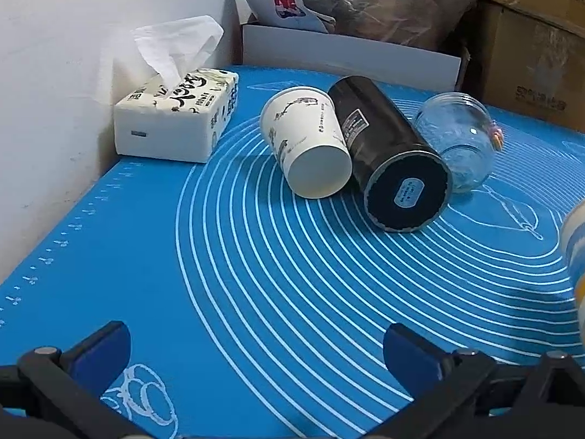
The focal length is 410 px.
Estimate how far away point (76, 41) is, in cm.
27.9
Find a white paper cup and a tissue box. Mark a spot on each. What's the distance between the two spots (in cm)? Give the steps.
White paper cup: at (301, 132), depth ≈ 30.0 cm
Tissue box: at (182, 124), depth ≈ 33.6 cm
Gap across the image ≈ 9.8 cm
Depth gap = 33.6 − 30.0 = 3.6 cm
Distance = √(gap across the image² + depth gap²) = √(9.8² + 3.6²) = 10.4 cm
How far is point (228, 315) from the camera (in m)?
0.223
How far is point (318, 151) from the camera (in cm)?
29.0
